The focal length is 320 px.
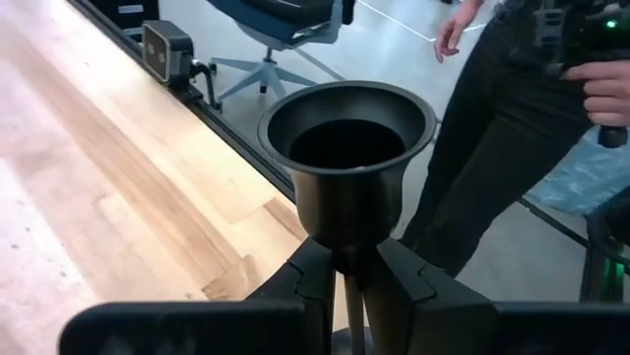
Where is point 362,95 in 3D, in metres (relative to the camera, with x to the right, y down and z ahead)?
(0.013, -0.024, 0.090)

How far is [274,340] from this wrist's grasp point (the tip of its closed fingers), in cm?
7.5

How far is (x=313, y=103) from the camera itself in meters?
0.09

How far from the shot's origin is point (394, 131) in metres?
0.09

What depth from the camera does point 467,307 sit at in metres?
0.04

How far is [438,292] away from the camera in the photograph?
0.203 ft

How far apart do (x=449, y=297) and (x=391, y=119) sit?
0.05 meters

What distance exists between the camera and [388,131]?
0.09 metres

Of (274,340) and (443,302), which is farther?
(443,302)

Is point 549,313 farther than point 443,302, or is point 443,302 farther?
point 443,302

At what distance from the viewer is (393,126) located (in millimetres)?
89

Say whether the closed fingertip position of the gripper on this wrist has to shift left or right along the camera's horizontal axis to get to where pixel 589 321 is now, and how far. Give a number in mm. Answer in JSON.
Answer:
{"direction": "right", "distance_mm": 21}

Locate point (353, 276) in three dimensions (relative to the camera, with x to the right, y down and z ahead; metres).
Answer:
(0.010, 0.027, 0.089)

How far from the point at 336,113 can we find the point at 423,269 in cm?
4.9

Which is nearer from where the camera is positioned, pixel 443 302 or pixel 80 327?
pixel 80 327

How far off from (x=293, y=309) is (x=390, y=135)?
0.07 meters

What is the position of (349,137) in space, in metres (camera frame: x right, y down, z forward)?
(0.010, -0.013, 0.096)

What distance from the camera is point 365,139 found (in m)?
0.10

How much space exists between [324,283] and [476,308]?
0.03m

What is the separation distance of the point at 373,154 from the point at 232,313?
7.0 centimetres

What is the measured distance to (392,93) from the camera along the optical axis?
86mm

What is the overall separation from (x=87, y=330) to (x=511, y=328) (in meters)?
0.05

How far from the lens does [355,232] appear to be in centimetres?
7.9

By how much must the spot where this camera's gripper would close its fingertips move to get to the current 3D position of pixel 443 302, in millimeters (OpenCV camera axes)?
(13, 3, -52)
